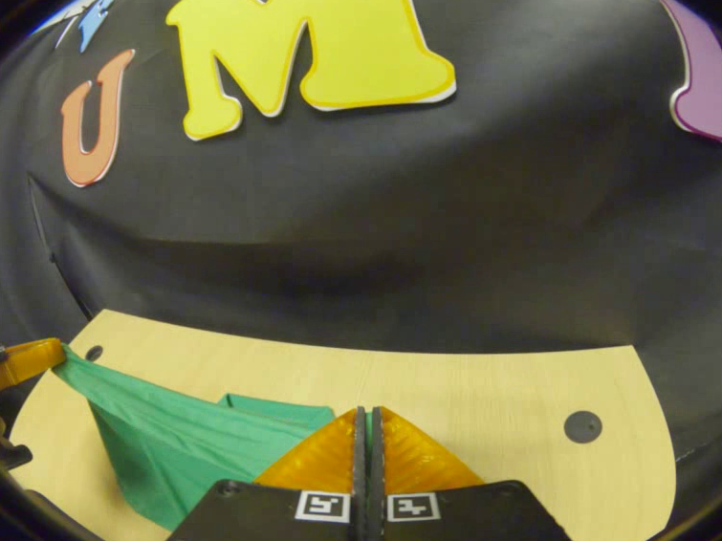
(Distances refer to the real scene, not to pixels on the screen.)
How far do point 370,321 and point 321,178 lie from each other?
0.764 feet

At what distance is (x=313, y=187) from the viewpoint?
317mm

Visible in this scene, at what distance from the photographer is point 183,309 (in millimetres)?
546

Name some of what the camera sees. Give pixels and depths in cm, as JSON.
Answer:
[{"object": "shirt", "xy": [178, 447], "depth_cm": 23.1}, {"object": "dark round grommet", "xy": [582, 426], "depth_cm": 25.0}]

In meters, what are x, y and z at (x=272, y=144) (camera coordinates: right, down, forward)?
(-0.097, -0.156, 0.298)

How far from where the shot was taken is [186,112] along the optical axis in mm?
294

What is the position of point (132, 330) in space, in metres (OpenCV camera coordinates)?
(-0.472, 0.134, 0.487)

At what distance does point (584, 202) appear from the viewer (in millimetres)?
239

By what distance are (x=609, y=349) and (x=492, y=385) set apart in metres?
0.218

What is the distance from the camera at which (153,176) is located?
1.185ft

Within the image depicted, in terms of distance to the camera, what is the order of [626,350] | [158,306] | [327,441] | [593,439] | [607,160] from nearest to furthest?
1. [327,441]
2. [607,160]
3. [593,439]
4. [626,350]
5. [158,306]

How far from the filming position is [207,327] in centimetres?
55.4

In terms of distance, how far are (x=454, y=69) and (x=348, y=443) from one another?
300 millimetres

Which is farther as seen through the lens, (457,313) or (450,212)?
(457,313)

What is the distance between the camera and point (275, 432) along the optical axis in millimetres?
252

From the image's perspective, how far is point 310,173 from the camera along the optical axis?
307 millimetres

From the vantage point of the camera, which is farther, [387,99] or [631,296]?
[631,296]

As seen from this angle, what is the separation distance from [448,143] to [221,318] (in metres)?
0.492
